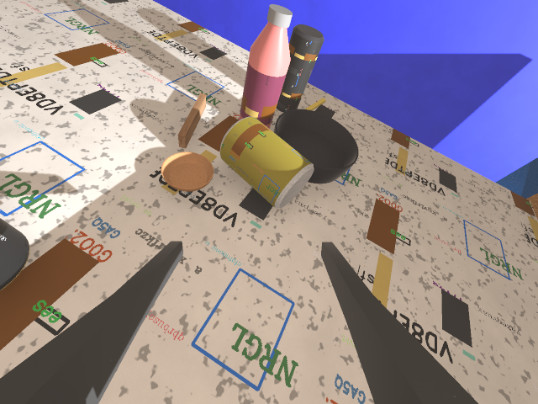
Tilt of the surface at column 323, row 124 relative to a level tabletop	83 degrees
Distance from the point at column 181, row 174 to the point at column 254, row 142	11 cm
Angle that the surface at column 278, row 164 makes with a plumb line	60 degrees
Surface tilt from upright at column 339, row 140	10 degrees
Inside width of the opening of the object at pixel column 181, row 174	6 cm
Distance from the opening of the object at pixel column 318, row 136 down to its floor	3 cm
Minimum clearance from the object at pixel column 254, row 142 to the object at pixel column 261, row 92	5 cm
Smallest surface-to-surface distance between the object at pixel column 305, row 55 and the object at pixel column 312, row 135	4 cm
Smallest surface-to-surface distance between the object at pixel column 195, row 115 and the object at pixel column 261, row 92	6 cm
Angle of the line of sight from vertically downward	37 degrees
